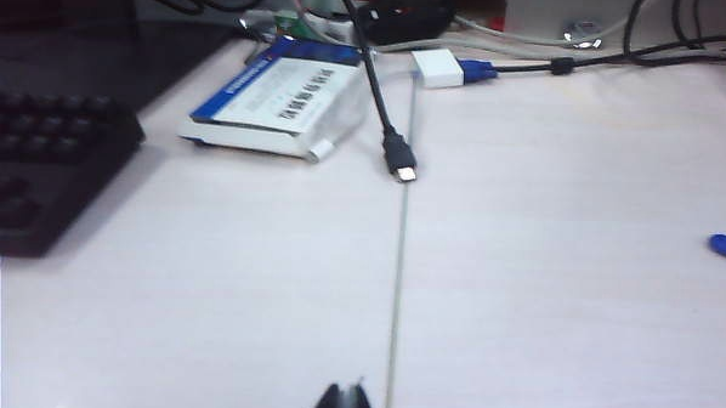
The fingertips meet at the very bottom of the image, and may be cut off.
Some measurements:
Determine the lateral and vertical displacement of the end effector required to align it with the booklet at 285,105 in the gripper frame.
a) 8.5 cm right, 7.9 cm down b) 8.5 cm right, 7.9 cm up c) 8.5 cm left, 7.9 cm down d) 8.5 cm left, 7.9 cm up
c) 8.5 cm left, 7.9 cm down
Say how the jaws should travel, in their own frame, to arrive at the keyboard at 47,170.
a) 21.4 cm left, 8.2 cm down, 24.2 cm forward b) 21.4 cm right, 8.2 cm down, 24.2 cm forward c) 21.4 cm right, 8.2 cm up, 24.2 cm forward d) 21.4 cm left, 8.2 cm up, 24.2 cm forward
a) 21.4 cm left, 8.2 cm down, 24.2 cm forward
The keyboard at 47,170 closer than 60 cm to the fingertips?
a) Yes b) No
a) Yes
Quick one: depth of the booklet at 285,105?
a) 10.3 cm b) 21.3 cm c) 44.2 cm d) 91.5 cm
c) 44.2 cm
